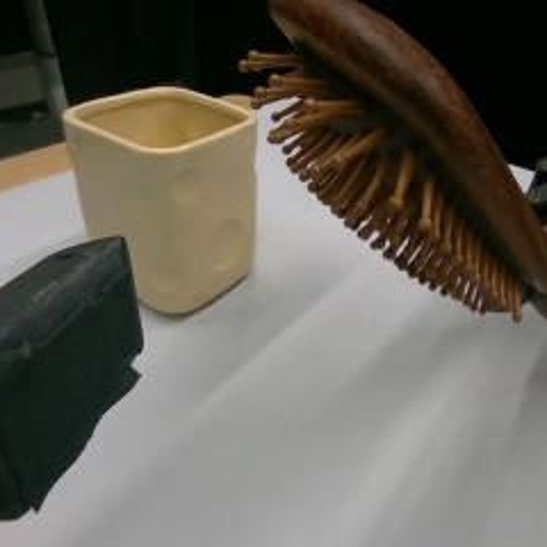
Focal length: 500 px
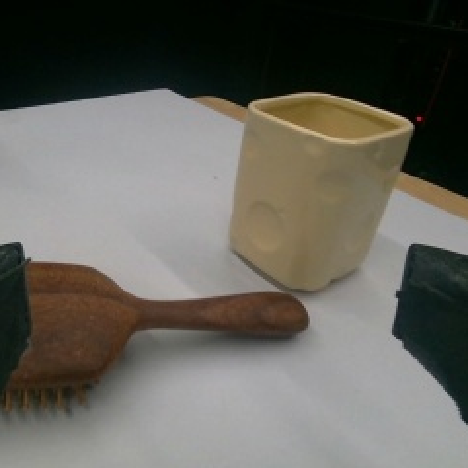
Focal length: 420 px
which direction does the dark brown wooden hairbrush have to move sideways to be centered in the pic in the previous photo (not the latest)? left
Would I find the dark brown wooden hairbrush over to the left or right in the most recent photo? left
